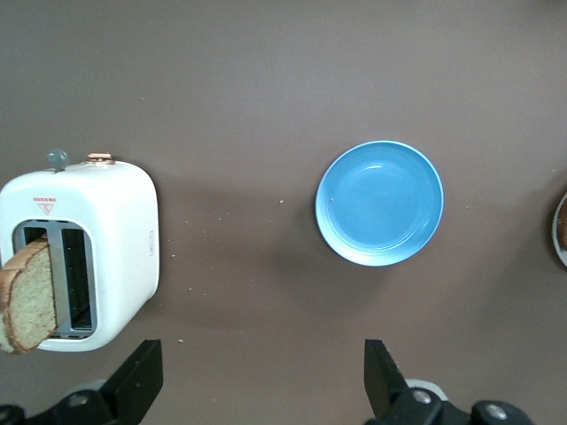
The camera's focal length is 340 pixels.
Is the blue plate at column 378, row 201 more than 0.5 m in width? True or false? False.
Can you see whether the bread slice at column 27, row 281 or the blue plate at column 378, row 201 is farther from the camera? The blue plate, it's more distant.
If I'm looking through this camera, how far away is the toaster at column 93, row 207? Somewhere near 38.0 cm.
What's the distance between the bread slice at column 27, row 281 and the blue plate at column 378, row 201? approx 46.9 cm
